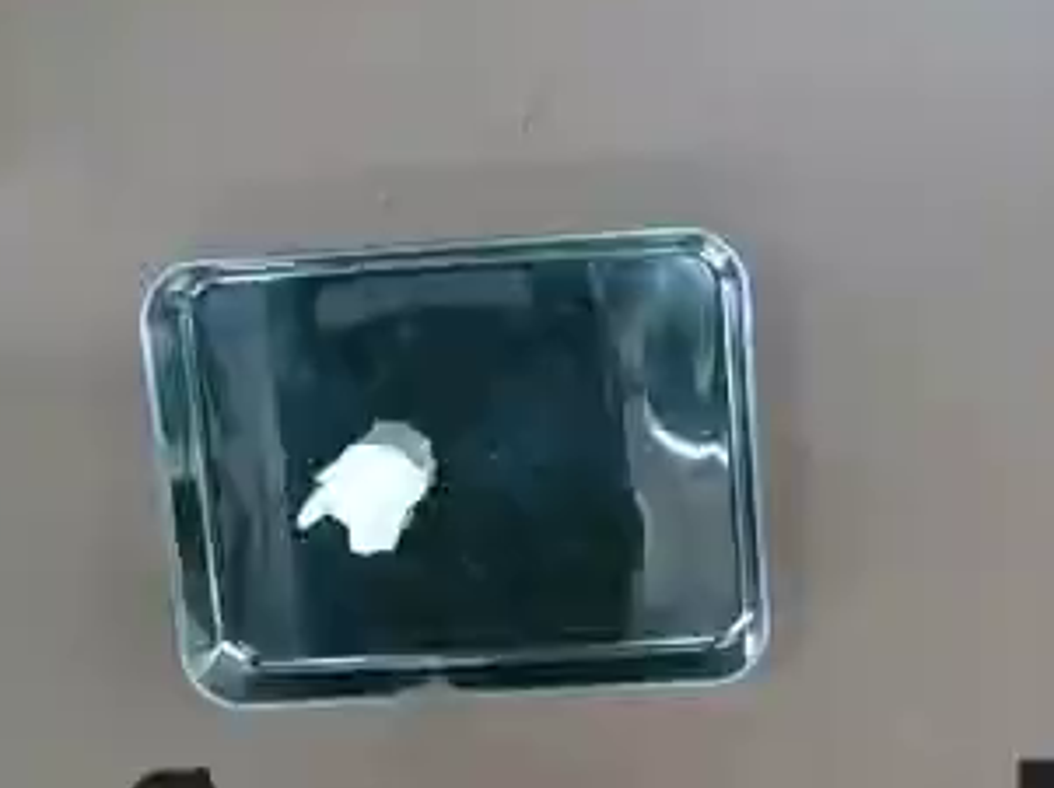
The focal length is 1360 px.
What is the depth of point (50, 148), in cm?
60.2
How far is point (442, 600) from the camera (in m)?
0.611
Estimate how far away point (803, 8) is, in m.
0.583
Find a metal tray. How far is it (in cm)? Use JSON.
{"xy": [579, 551], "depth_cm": 60.7}
